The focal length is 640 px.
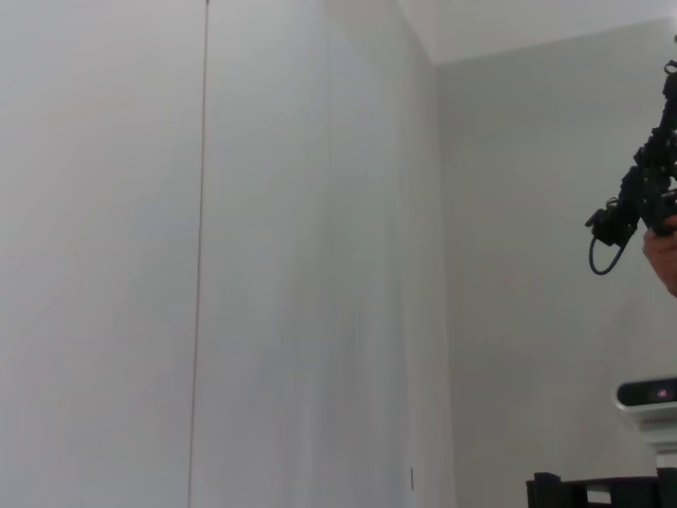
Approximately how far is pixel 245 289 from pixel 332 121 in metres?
0.437

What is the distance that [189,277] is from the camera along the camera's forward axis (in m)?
0.699

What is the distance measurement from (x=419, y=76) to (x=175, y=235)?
118.3 centimetres

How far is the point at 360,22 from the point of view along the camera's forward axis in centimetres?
130.6

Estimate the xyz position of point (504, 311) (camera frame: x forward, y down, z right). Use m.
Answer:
(1.697, 0.144, 0.453)

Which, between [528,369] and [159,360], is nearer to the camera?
[159,360]

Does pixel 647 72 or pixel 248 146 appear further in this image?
pixel 647 72

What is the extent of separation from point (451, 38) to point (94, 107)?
1545mm

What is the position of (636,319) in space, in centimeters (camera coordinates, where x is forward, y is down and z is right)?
(155.2, 14.9, 72.7)

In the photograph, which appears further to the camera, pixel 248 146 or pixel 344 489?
pixel 344 489

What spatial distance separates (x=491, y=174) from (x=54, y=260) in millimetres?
1443

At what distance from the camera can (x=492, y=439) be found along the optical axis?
1.644 meters

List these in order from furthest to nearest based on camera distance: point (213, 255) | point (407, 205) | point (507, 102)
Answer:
1. point (507, 102)
2. point (407, 205)
3. point (213, 255)

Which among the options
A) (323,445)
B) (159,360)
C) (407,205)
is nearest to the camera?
(159,360)

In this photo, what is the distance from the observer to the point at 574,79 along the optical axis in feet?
5.706

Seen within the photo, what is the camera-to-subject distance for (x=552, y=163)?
171.9 cm

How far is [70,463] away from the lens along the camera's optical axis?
1.737ft

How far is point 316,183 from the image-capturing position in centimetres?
103.0

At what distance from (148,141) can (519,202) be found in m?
1.283

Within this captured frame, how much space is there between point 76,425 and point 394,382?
81.8 cm

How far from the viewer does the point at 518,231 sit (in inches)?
67.84

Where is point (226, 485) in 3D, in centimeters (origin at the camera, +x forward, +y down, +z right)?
(72.4, 25.5, -11.6)

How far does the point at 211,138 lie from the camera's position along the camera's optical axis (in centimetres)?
76.5
